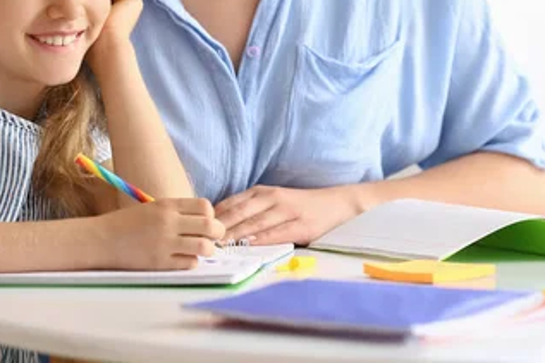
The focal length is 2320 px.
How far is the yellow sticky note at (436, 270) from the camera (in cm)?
180.1
